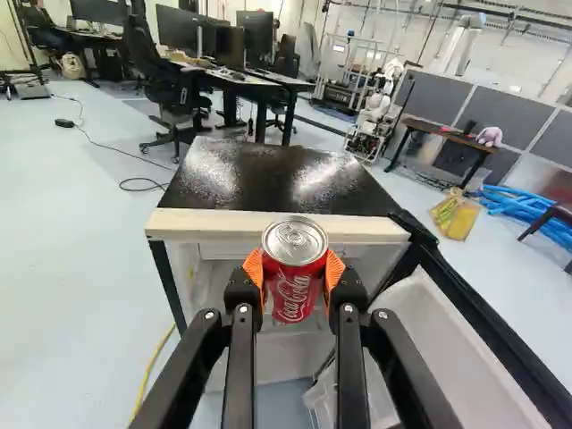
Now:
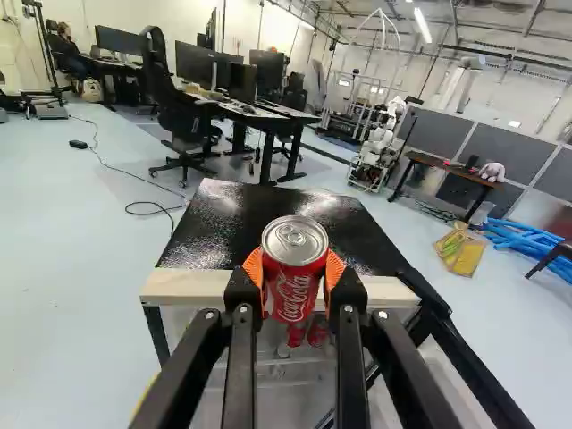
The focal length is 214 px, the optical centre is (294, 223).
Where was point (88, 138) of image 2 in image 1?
[73, 117]
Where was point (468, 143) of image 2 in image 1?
[467, 108]
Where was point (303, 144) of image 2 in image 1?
[297, 116]
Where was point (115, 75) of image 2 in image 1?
[95, 48]
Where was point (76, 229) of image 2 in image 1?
[73, 206]
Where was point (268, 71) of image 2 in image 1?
[257, 33]
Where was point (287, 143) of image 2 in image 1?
[280, 115]
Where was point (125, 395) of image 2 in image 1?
[138, 354]
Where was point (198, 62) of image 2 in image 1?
[182, 27]
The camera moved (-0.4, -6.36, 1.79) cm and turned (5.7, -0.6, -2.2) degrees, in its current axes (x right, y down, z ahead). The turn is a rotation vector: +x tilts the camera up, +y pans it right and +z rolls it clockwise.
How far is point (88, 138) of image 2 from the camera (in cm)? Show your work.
Same point in image 1: (73, 117)
Lens distortion: too large to triangulate
Depth by eye ≈ 257.4 cm
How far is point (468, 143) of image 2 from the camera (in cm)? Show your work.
Same point in image 1: (467, 108)
Lens distortion: small
With the camera's turn undone = (467, 108) rotated by (-5.7, 0.6, 2.2) degrees = (467, 140)
Disparity in y = 140 − 143 = -3 px, too small to triangulate
Depth by eye ≈ 268.2 cm
